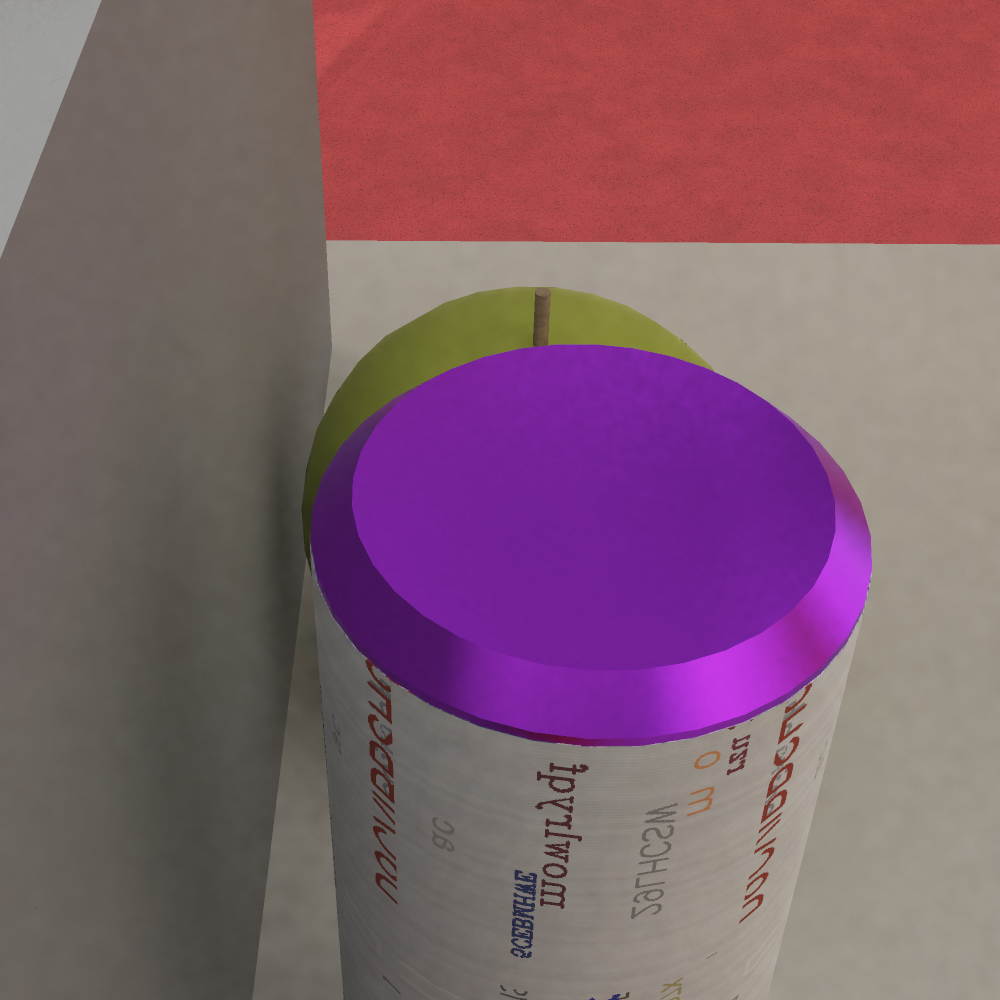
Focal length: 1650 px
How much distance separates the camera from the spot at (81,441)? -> ~0.142 metres
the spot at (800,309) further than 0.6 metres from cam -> no
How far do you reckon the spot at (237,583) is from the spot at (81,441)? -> ~0.098 metres
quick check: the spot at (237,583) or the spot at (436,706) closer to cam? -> the spot at (436,706)
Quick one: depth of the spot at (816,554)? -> ~0.148 metres
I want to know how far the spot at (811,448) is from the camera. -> ~0.159 metres
